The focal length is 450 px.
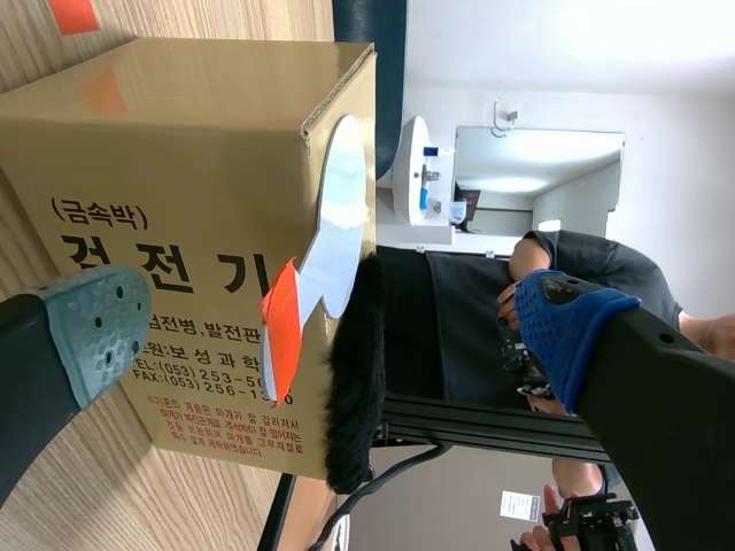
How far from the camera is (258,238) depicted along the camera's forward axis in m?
0.133

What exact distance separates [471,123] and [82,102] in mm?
2902

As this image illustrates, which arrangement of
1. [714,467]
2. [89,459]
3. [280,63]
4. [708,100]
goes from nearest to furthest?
[714,467]
[280,63]
[89,459]
[708,100]

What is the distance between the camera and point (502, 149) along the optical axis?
292.9cm

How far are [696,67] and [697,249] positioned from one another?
996 mm

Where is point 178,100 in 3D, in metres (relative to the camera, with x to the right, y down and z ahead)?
(-0.057, -0.050, 0.129)

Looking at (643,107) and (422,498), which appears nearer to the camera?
(422,498)

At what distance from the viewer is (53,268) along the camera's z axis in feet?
0.534

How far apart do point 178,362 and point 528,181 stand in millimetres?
3315

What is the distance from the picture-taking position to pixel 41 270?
0.523 feet

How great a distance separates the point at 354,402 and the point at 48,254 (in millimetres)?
123

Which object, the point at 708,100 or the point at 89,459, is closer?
the point at 89,459

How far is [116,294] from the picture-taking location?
0.102m

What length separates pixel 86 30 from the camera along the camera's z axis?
0.170 meters

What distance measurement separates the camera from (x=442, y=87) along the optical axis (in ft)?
9.242

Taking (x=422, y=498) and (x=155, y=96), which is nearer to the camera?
(x=155, y=96)

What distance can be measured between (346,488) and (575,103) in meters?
2.949

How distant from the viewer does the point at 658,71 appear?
7.570ft

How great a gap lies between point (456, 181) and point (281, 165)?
3.228 meters

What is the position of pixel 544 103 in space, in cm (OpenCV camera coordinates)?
(103.0, -102.0, 269.2)

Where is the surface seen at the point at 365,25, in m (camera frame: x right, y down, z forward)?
(-0.010, -0.310, 0.559)

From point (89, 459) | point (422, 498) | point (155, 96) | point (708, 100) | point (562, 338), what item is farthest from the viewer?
point (708, 100)

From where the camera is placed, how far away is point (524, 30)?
2080 mm
